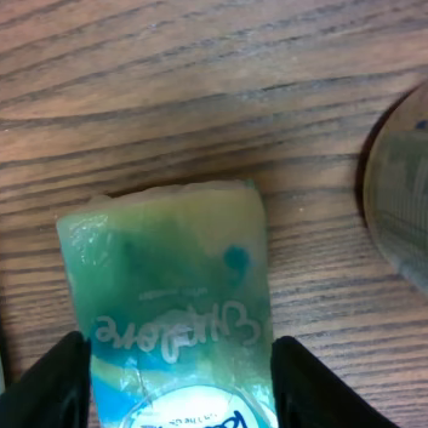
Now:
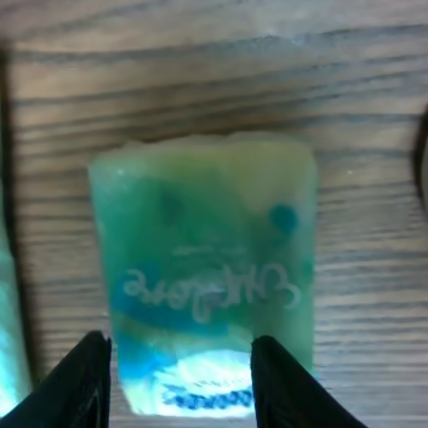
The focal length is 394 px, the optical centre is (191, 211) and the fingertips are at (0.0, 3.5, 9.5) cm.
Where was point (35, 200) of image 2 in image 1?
[12, 255]
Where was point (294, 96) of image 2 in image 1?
[244, 144]
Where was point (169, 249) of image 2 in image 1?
[135, 294]
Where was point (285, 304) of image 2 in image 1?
[247, 339]
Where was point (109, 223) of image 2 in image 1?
[78, 274]
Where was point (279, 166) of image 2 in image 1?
[229, 212]
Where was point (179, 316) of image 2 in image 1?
[150, 357]
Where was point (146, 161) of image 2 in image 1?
[108, 215]
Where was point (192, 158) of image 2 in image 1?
[150, 209]
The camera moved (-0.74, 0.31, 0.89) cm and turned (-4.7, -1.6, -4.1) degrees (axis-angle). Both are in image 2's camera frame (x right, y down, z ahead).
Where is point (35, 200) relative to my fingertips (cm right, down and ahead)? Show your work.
Same point in image 1: (12, 255)
Lens distortion: small
With the camera's turn undone = (12, 255) rotated by (4.7, 1.6, 4.1) degrees = (24, 210)
Disparity in x = 24 - 35 = -11 px
Pixels from centre = 24 - 191 = -167 px
Depth = (focal length * move right - pixels from centre * move ahead) / disparity = (394 * (-0.74) - (-167) * 0.89) / (-11) = (-291.56 - (-148.63)) / (-11) = -142.93 / (-11) = 13.0 cm
Right of the camera = (x - centre x) * depth / focal length = (35 - 191) * 13.0 / 394 = -5.1 cm
Down from the camera = (y - centre y) * depth / focal length = (200 - 211) * 13.0 / 394 = -0.4 cm
Offset = (right, down, depth) - fingertips = (-5.1, -0.4, 13.0) - (0.0, 3.5, 9.5) = (-5.1, -3.9, 3.5) cm
Between the fingers? no
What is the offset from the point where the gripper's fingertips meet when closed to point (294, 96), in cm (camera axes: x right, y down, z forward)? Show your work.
Same point in image 1: (244, 144)
Lens distortion: small
With the camera's turn undone = (244, 144) rotated by (4.7, 1.6, 4.1) degrees = (262, 114)
Disparity in x = 262 - 294 = -32 px
Pixels from centre = 262 - 191 = 71 px
Depth = (focal length * move right - pixels from centre * move ahead) / disparity = (394 * (-0.74) - 71 * 0.89) / (-32) = (-291.56 - 63.19) / (-32) = -354.75 / (-32) = 11.1 cm
Right of the camera = (x - centre x) * depth / focal length = (294 - 191) * 11.1 / 394 = 2.9 cm
Down from the camera = (y - centre y) * depth / focal length = (96 - 211) * 11.1 / 394 = -3.2 cm
Offset = (right, down, depth) - fingertips = (2.9, -3.2, 11.1) - (0.0, 3.5, 9.5) = (2.9, -6.7, 1.6) cm
Between the fingers? no
